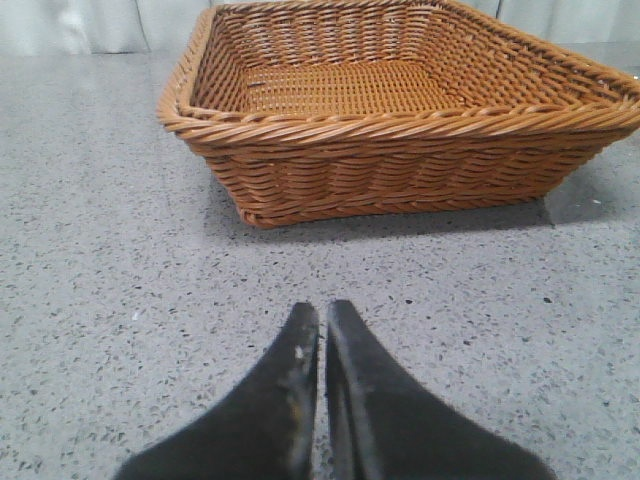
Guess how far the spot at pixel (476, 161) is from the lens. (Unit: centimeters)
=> 23.3
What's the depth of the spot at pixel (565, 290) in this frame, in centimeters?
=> 21.9
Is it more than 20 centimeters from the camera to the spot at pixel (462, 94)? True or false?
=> true
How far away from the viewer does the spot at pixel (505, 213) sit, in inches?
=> 10.8
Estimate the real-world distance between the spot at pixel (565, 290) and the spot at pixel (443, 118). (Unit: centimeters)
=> 9.3
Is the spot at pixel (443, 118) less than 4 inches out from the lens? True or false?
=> false
